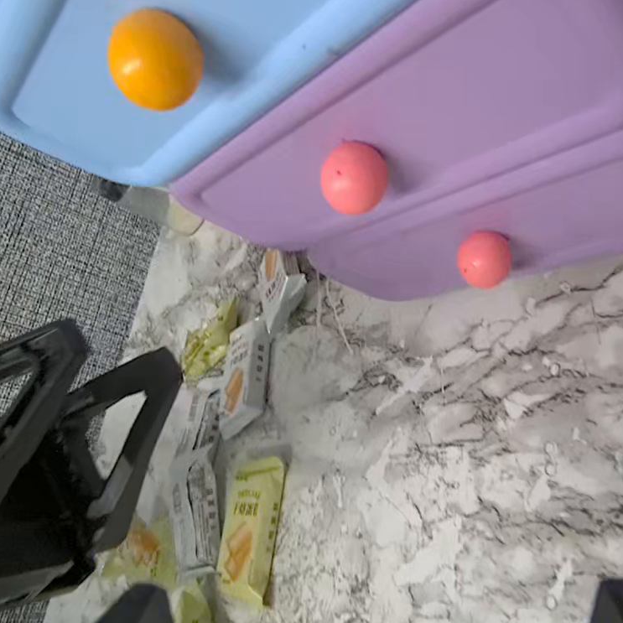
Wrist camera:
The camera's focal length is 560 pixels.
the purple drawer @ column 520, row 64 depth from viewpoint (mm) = 143
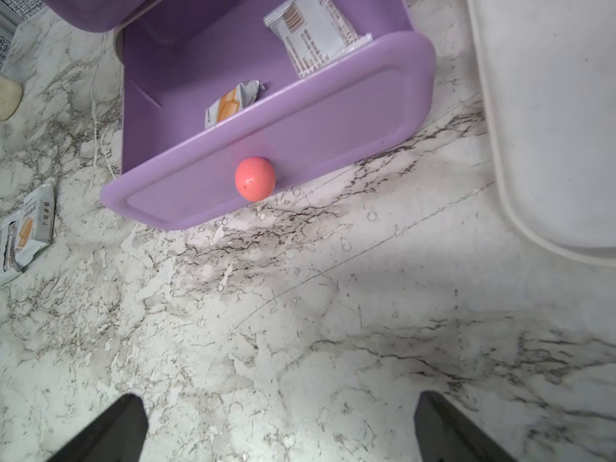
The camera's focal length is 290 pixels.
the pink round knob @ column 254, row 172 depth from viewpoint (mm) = 161
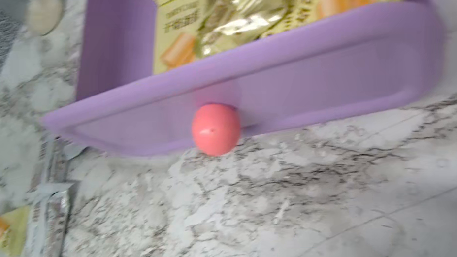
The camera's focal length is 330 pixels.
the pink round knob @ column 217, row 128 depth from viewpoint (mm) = 153
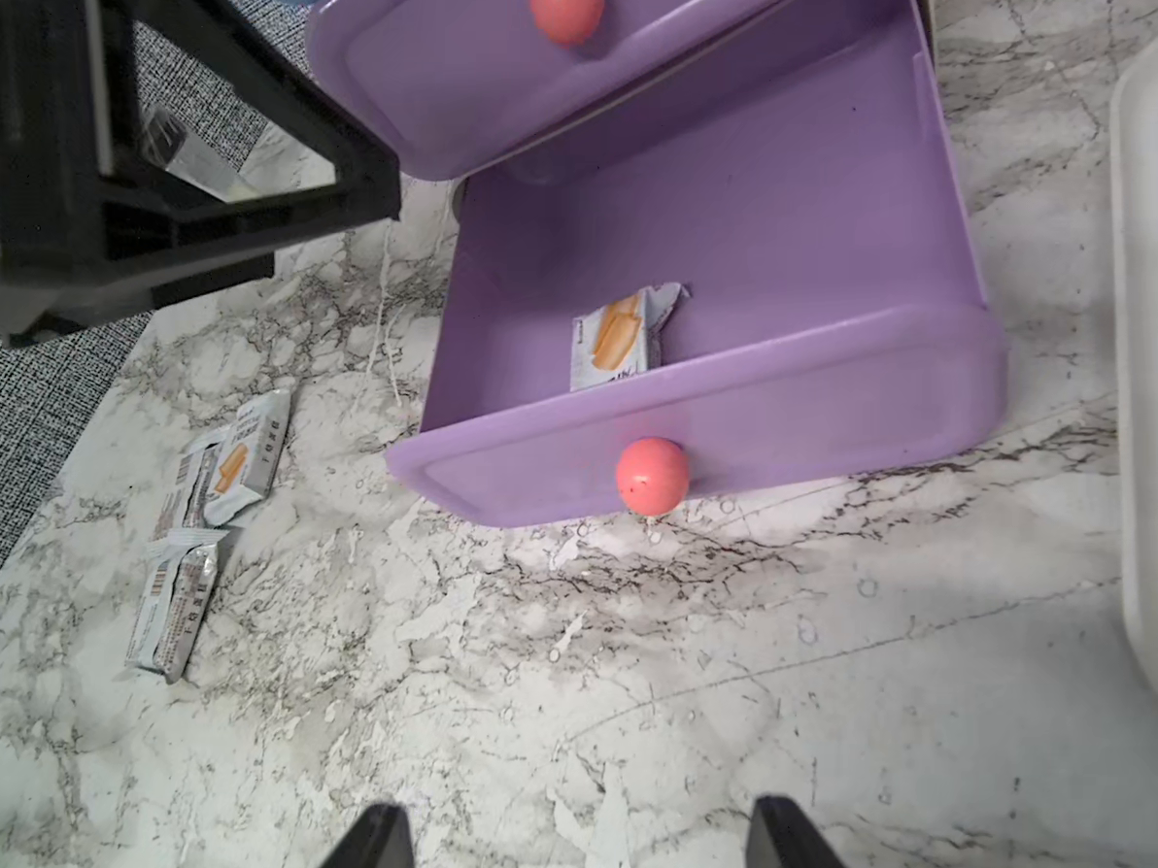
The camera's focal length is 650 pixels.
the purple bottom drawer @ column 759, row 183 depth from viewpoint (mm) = 286
